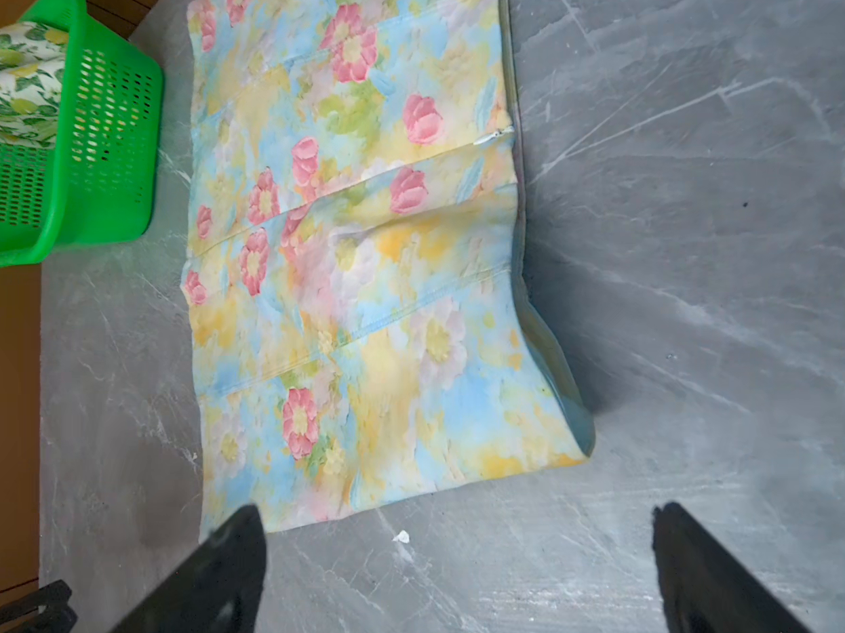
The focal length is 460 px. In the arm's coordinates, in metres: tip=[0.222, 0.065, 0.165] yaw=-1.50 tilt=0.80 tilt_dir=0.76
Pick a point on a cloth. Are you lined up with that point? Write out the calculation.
Cloth: at (385, 383)
Where the gripper would land, going straight down: (629, 410)
Gap right in the picture ≈ -0.136 m
Gap up in the picture ≈ 0.008 m
Picture right, in the arm's axes = (cos(yaw), sin(yaw)) = (cos(-1.50), sin(-1.50)) = (0.071, -0.997)
Picture up, in the arm's axes = (-sin(yaw), cos(yaw)) = (0.997, 0.071)
Move = gap right × picture right + gap up × picture up = -0.136 × (0.071, -0.997) + 0.008 × (0.997, 0.071) = (-0.002, 0.136) m
Goal = tip + move = (0.222, 0.065) + (-0.002, 0.136) = (0.220, 0.201) m
Distance to move = √((-0.002)² + 0.136²) = 0.136 m
Lined up (within 0.02 m)? 0.136 ≥ 0.02, so no
